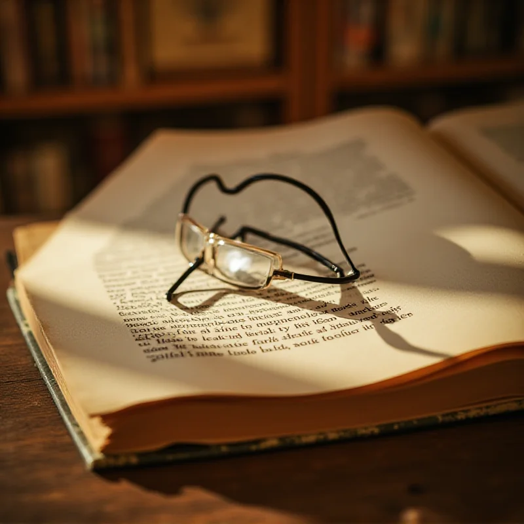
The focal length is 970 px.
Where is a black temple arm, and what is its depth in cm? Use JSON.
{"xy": [289, 244], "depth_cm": 83.3}
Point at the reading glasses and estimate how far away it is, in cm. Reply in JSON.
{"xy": [245, 254], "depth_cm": 76.5}
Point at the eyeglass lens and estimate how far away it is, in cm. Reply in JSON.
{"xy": [242, 266], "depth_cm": 77.0}
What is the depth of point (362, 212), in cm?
84.4
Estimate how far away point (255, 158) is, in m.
0.983
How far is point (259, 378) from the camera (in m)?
0.632
